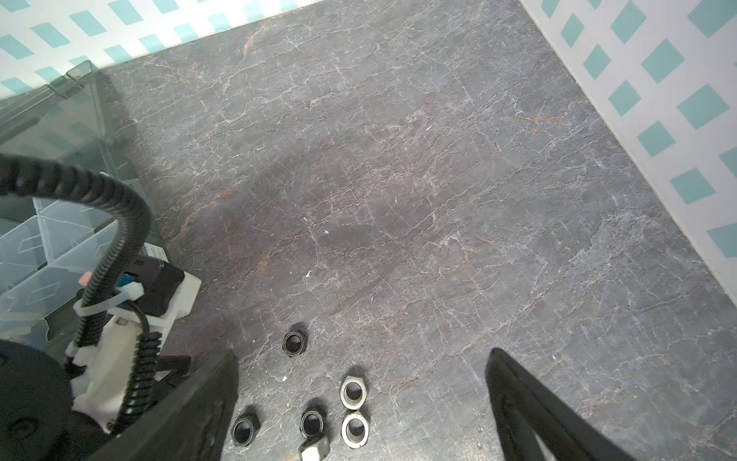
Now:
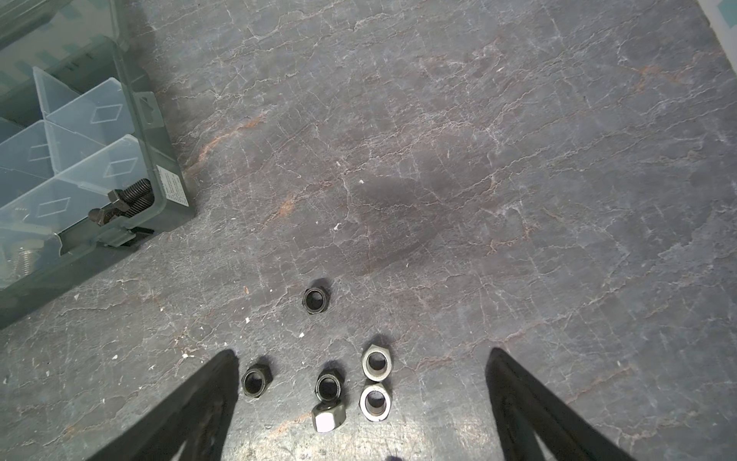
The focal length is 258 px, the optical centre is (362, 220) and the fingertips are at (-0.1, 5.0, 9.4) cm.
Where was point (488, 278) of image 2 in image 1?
[440, 300]
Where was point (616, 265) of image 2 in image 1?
[539, 274]
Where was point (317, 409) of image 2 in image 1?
[303, 447]
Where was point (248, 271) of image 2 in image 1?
[231, 326]
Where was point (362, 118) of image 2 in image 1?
[322, 178]
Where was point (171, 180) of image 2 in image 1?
[156, 253]
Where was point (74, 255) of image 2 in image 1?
[65, 335]
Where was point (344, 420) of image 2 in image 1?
[328, 452]
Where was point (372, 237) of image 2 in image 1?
[340, 279]
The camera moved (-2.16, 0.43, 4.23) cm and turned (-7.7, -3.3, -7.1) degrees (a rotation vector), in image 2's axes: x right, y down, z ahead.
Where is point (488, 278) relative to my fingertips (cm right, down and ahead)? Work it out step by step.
In image 1: (440, 300)
Lens distortion: small
Without the rotation = (440, 300) rotated by (7.7, 3.3, 7.1) degrees = (445, 274)
Disparity in x = 445 − 488 = -43 px
Pixels from centre = 445 − 362 = 83 px
Depth = (focal length × move right − pixels from centre × move ahead) / disparity = (258 × (-2.16) − 83 × 4.23) / (-43) = (-557.28 − 351.09) / (-43) = -908.37 / (-43) = 21.1 cm
Right of the camera ≈ 10.3 cm
Down from the camera ≈ 4.4 cm
Offset = (right, down, depth) − fingertips = (10.3, 4.4, 21.1) − (-0.1, 5.0, 9.4) = (10.4, -0.6, 11.7) cm
Between the fingers? no
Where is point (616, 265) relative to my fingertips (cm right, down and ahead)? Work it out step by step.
In image 1: (539, 274)
Lens distortion: small
Without the rotation = (539, 274) rotated by (7.7, 3.3, 7.1) degrees = (551, 263)
Disparity in x = 551 − 616 = -65 px
Pixels from centre = 551 − 362 = 189 px
Depth = (focal length × move right − pixels from centre × move ahead) / disparity = (258 × (-2.16) − 189 × 4.23) / (-65) = (-557.28 − 799.47) / (-65) = -1356.75 / (-65) = 20.9 cm
Right of the camera ≈ 20.7 cm
Down from the camera ≈ 3.4 cm
Offset = (right, down, depth) − fingertips = (20.7, 3.4, 20.9) − (-0.1, 5.0, 9.4) = (20.8, -1.6, 11.5) cm
Between the fingers? no
